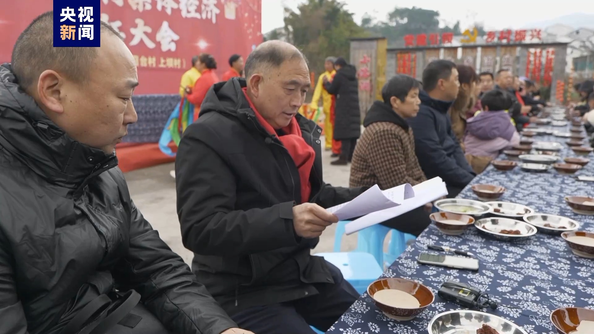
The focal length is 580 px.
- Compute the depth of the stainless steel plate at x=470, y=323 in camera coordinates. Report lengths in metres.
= 1.28
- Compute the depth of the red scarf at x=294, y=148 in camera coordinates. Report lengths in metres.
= 1.75
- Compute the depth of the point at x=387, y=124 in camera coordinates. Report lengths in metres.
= 2.53
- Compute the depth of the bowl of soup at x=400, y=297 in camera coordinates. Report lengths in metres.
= 1.36
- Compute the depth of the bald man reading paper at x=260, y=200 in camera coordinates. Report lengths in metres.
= 1.66
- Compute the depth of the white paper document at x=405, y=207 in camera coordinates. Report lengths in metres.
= 1.46
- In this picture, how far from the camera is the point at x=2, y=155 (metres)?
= 1.16
